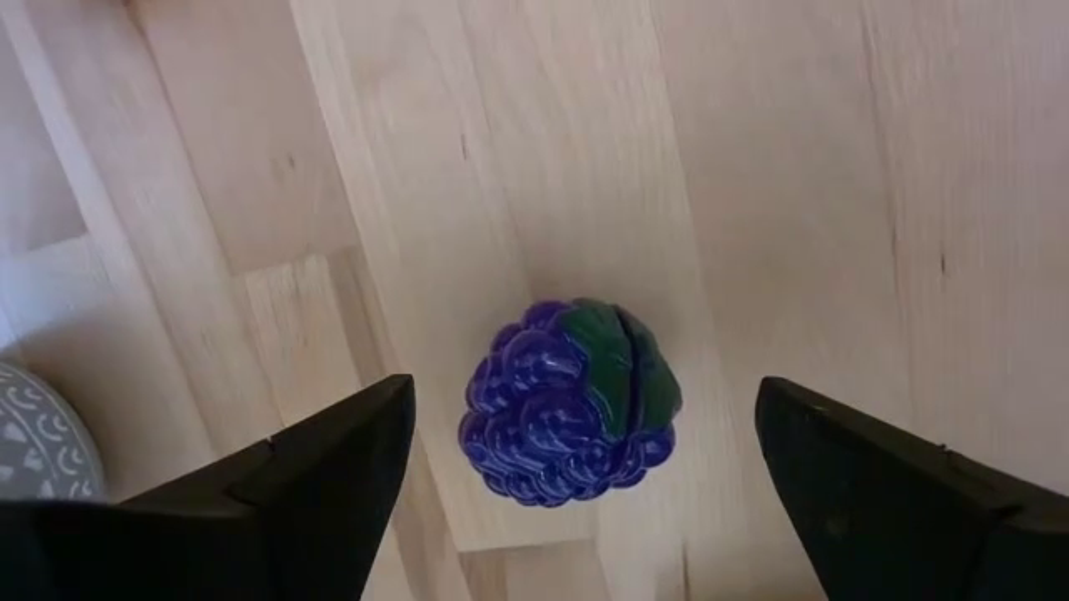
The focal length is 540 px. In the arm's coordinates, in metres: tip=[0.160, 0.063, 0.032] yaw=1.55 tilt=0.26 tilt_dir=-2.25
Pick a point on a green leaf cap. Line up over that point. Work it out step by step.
Green leaf cap: pixel (608, 371)
Where the gripper would land: (589, 399)
Gap right in the picture ≈ 0.003 m
Gap up in the picture ≈ 0.004 m
Picture right, in the arm's axes = (cos(yaw), sin(yaw)) = (cos(1.55), sin(1.55)) = (0.021, 1.000)
Picture up, in the arm's axes = (-sin(yaw), cos(yaw)) = (-1.000, 0.021)
Move = gap right × picture right + gap up × picture up = 0.003 × (0.021, 1.000) + 0.004 × (-1.000, 0.021) = (-0.004, 0.003) m
New position = tip + move = (0.160, 0.063) + (-0.004, 0.003) = (0.156, 0.066) m
Distance to move = √((-0.004)² + 0.003²) = 0.005 m
Lined up already (within 0.02 m)? 0.005 < 0.02, so yes
